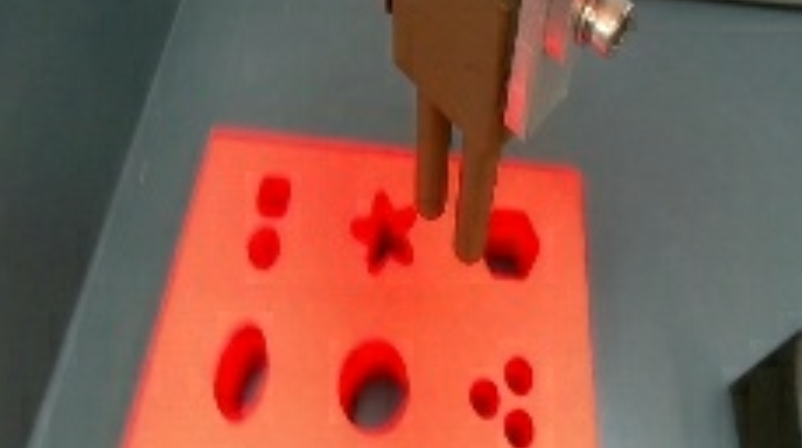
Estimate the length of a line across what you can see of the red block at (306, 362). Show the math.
Actual size ≈ 22.8 cm
Opposite edges: (148, 362), (590, 362)
Size in the image = 590 − 148 = 442 px
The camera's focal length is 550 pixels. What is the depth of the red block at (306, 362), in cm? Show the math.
Depth = focal length × actual size ÷ size in the image = 550 × 22.8 ÷ 442 = 28.4 cm
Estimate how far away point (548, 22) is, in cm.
10.7
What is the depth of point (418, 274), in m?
0.304
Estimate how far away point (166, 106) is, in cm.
40.9
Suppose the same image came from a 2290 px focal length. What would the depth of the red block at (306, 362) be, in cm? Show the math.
Depth = focal length × actual size ÷ size in the image = 2290 × 22.8 ÷ 442 = 118.1 cm
